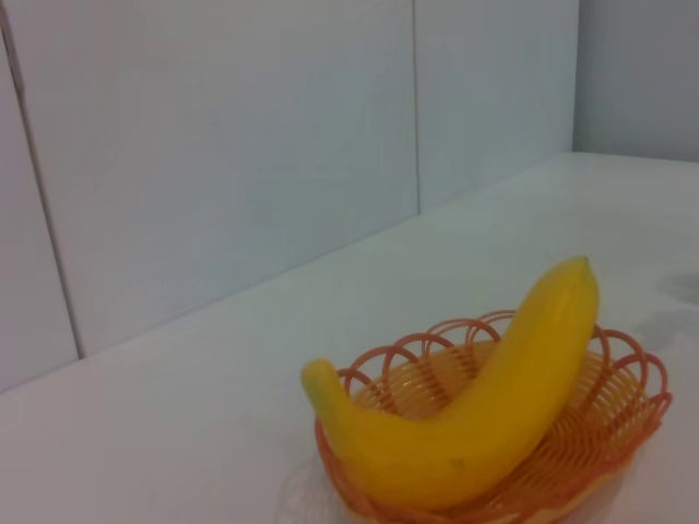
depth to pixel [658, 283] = 499 millimeters
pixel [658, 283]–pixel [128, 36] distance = 407 millimeters
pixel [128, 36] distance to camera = 414 millimeters
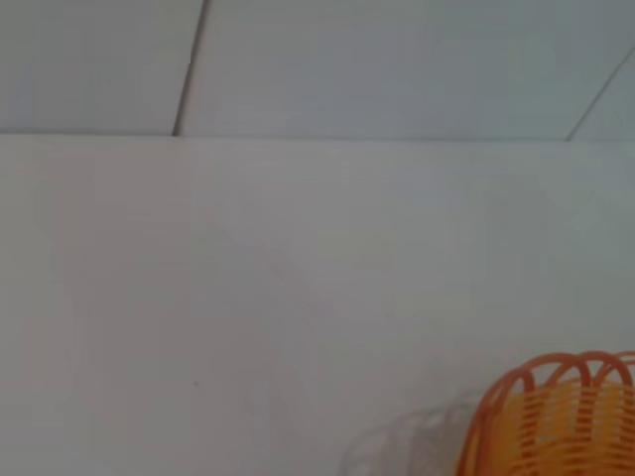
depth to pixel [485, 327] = 307 millimeters
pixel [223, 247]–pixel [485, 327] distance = 138 millimeters
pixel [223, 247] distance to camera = 287 millimeters
